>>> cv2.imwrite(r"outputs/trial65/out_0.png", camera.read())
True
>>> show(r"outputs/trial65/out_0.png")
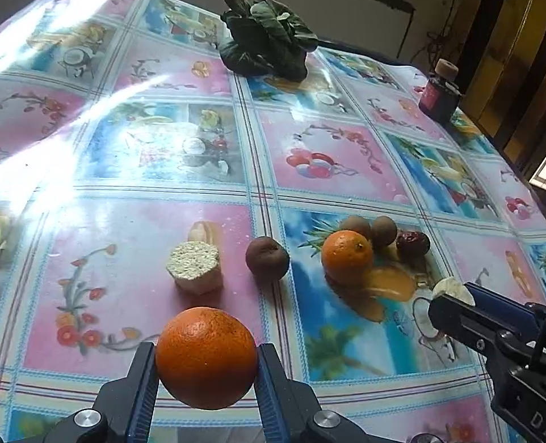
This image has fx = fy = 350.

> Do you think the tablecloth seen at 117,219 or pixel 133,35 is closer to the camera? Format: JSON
{"answer": "tablecloth seen at 117,219"}
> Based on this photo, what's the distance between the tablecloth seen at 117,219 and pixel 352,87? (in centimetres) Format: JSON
{"answer_cm": 39.0}
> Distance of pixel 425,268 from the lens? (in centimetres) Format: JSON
{"answer_cm": 24.9}
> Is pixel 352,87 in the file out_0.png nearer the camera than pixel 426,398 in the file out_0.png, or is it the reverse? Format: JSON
{"answer": "pixel 426,398 in the file out_0.png"}
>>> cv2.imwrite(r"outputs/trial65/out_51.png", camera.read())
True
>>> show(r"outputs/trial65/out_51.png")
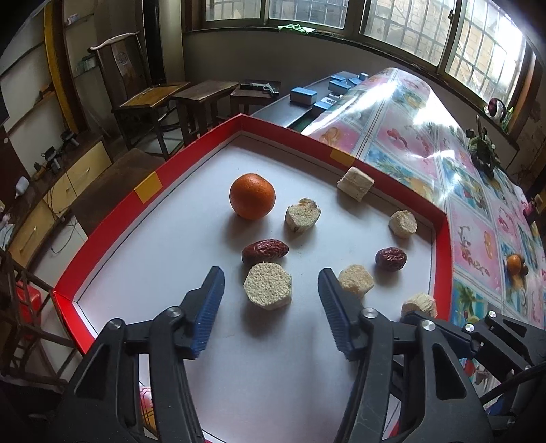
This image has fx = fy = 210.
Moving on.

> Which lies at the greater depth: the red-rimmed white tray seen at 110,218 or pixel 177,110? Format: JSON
{"answer": "pixel 177,110"}
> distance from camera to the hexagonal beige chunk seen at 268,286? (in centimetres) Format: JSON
{"answer_cm": 11.8}
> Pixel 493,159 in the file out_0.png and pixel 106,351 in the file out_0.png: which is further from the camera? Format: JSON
{"answer": "pixel 493,159 in the file out_0.png"}
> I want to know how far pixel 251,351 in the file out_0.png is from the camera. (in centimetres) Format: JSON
{"answer_cm": 10.6}
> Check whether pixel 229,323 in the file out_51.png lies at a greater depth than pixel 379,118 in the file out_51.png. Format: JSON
{"answer": false}
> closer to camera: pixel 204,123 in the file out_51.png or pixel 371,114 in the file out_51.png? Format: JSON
{"answer": "pixel 371,114 in the file out_51.png"}
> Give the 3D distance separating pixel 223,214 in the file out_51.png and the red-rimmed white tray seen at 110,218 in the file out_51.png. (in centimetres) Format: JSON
{"answer_cm": 9.4}
